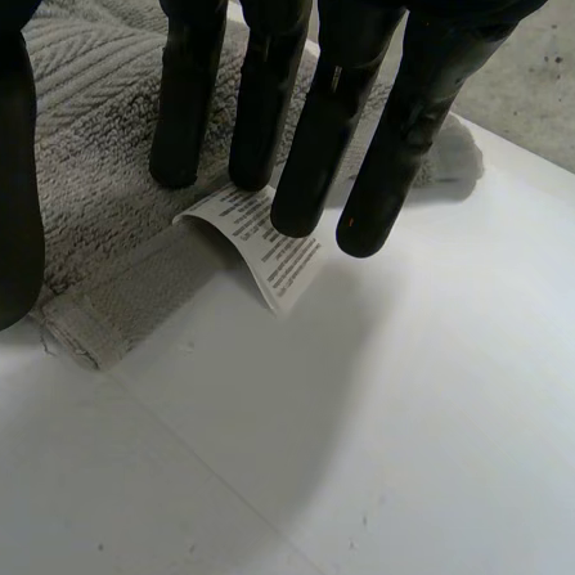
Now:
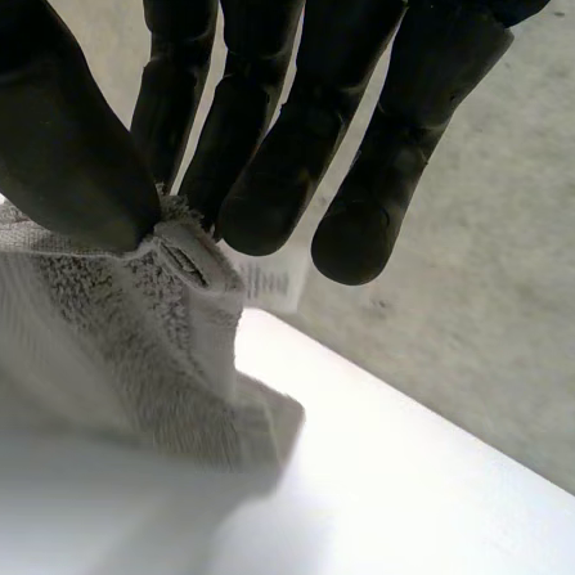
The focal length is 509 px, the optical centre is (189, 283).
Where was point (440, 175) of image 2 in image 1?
out of view
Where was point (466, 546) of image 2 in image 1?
out of view
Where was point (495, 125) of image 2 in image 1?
out of view
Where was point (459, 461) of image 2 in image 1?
out of view
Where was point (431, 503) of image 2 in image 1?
out of view
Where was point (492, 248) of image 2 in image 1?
out of view
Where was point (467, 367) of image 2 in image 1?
out of view
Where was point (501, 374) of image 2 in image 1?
out of view
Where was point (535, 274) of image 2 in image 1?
out of view
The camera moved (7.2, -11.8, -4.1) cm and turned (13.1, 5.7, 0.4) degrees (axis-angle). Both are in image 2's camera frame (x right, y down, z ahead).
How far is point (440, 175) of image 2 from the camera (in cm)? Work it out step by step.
In image 1: out of view, so can't triangulate
Depth ≈ 51.9 cm
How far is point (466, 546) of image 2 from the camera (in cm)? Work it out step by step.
In image 1: out of view, so can't triangulate
Depth ≈ 37.0 cm
